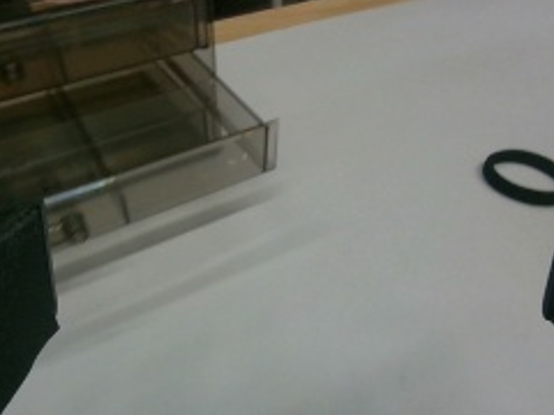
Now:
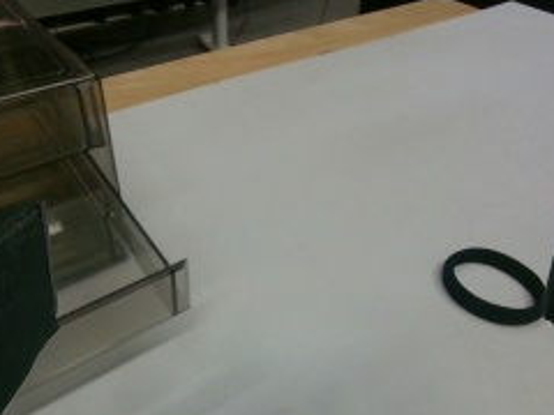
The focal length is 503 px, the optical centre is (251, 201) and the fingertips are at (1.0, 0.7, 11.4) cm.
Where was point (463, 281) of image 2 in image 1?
[501, 173]
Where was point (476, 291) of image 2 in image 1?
[512, 180]
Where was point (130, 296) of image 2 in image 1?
[221, 152]
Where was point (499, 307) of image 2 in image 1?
[533, 191]
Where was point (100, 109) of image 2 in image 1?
[207, 18]
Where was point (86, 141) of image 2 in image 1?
[193, 42]
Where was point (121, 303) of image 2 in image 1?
[211, 159]
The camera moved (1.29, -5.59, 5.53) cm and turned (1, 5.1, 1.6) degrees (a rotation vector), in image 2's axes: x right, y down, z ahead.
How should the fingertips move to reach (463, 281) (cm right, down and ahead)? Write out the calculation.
Same point in image 1: (501, 173)
Lens distortion: small
Corrected for the turn = (501, 173) rotated by (-1, -5.1, -1.6) degrees = (446, 177)
Parallax in y = 177 - 281 = -104 px
Pixels from centre = 177 - 201 = -24 px
Depth = (focal length · move down - pixels from centre · move ahead) / parallax = (503 · (-5.59) - (-24) · 5.53) / (-104) = (-2811.77 - (-132.72)) / (-104) = -2679.05 / (-104) = 25.8 cm
Right of the camera = (x - centre x) · depth / focal length = (463 - 251) · 25.8 / 503 = 10.9 cm
Down from the camera = (y - centre y) · depth / focal length = (281 - 201) · 25.8 / 503 = 4.1 cm
From the fingertips = (right, down, depth) - fingertips = (10.9, 4.1, 25.8) - (1.0, 0.7, 11.4) = (9.9, 3.4, 14.4) cm
Between the fingers? no
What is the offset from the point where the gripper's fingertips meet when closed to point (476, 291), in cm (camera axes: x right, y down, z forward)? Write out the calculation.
Same point in image 1: (512, 180)
Lens distortion: small
Corrected for the turn = (512, 180) rotated by (-1, -5.1, -1.6) degrees = (457, 183)
Parallax in y = 183 - 291 = -108 px
Pixels from centre = 183 - 201 = -18 px
Depth = (focal length · move down - pixels from centre · move ahead) / parallax = (503 · (-5.59) - (-18) · 5.53) / (-108) = (-2811.77 - (-99.54)) / (-108) = -2712.23 / (-108) = 25.1 cm
Right of the camera = (x - centre x) · depth / focal length = (476 - 251) · 25.1 / 503 = 11.2 cm
Down from the camera = (y - centre y) · depth / focal length = (291 - 201) · 25.1 / 503 = 4.5 cm
From the fingertips = (right, down, depth) - fingertips = (11.2, 4.5, 25.1) - (1.0, 0.7, 11.4) = (10.2, 3.8, 13.7) cm
Between the fingers? no
